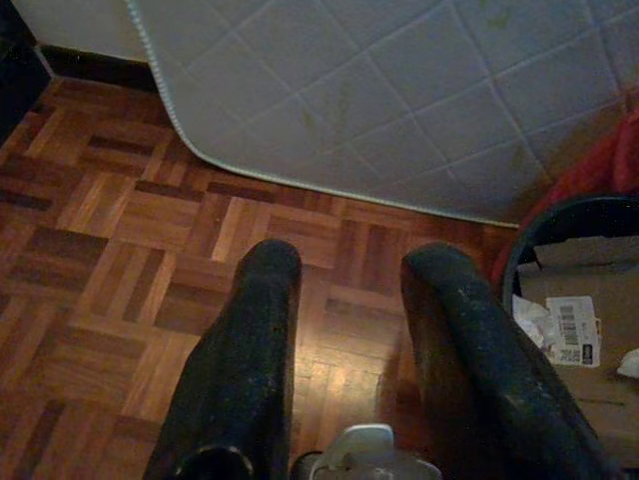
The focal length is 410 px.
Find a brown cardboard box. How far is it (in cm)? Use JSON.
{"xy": [571, 269], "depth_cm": 46.3}
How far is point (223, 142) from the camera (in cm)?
64.1
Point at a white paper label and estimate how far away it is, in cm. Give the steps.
Position in the image: (577, 347)
Endpoints: (573, 297), (573, 365)
Apparent span = 365 − 297 = 68 px
Real span ≈ 7.6 cm
Depth = focal length × real span / apparent span = 410 × 7.6 / 68 = 45.8 cm
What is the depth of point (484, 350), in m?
0.06
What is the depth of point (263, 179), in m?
0.70
